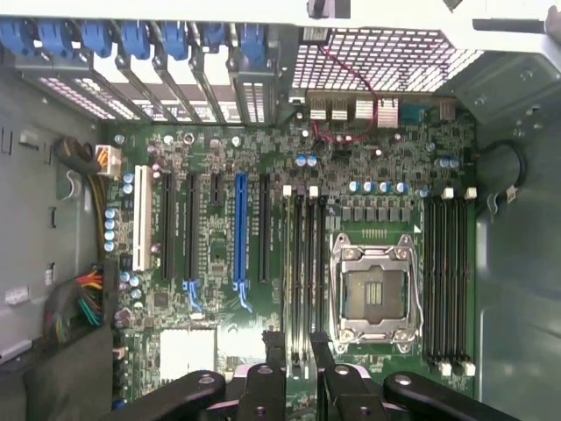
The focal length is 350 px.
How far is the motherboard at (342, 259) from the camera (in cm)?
30.6
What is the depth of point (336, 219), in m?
0.303
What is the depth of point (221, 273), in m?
0.299
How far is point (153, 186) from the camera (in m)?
0.299
